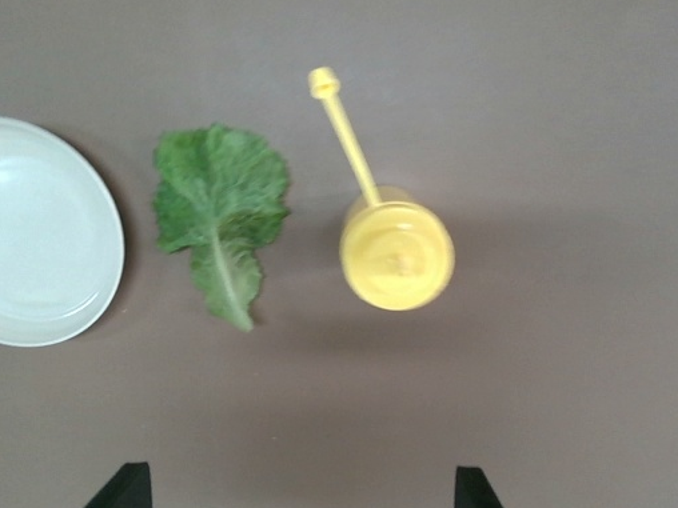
Distance between end-effector fingertips and the lettuce at pixel [220, 216]? Measure in millimetres. 314 mm
Distance between end-effector fingertips and the yellow bottle at pixel [395, 252]? Measure in millimetres. 152 mm
